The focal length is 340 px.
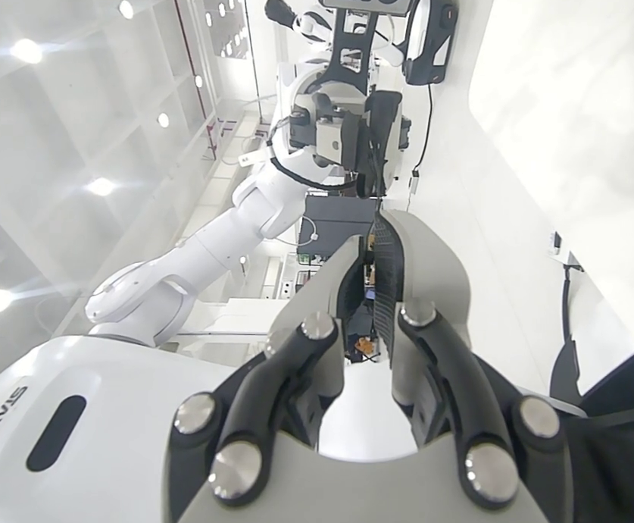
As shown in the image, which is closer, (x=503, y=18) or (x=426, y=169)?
(x=503, y=18)

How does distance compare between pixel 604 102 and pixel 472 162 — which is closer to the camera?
pixel 604 102

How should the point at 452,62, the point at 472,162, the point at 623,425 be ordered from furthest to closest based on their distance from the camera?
the point at 452,62 → the point at 472,162 → the point at 623,425

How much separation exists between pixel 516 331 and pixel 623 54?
1618mm

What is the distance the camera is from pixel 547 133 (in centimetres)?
35.1

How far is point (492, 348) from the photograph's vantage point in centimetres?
182.5

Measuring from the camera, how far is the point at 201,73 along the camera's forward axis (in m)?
7.29

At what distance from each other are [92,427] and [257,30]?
8.13 m

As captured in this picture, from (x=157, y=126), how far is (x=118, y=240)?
7.164ft

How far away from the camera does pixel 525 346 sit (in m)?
1.50

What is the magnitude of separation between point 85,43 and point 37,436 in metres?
6.51

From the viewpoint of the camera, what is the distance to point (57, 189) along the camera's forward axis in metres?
5.17

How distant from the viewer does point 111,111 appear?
5626mm

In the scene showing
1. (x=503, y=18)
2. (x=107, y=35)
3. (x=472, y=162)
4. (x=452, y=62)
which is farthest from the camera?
(x=107, y=35)

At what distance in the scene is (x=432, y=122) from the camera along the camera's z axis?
2960 mm

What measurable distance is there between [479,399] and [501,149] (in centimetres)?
50.5

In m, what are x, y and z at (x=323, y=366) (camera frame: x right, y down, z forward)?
(0.002, 0.025, 0.086)

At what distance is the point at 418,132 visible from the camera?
3452 millimetres

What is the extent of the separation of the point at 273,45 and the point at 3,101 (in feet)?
14.80

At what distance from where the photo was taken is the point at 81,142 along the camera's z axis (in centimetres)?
529.0

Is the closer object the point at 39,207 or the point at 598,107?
the point at 598,107

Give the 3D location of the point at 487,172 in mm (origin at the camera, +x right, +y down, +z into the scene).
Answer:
(1043, -545, 1873)

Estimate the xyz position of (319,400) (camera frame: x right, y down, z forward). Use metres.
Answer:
(0.002, 0.034, 0.089)
